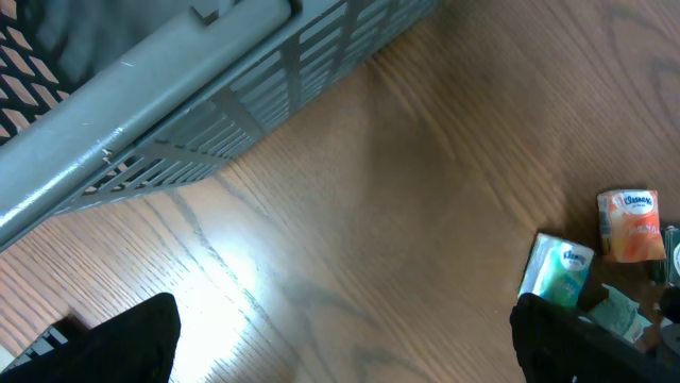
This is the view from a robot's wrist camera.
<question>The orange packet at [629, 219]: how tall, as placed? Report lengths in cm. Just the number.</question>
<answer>3.4</answer>
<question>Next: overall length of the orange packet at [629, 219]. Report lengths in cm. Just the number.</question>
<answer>7.4</answer>
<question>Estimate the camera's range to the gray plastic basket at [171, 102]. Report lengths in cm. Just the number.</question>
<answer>11.2</answer>
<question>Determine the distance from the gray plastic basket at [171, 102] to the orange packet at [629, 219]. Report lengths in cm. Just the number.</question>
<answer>43.2</answer>
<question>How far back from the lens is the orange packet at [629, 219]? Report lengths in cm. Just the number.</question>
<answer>35.4</answer>
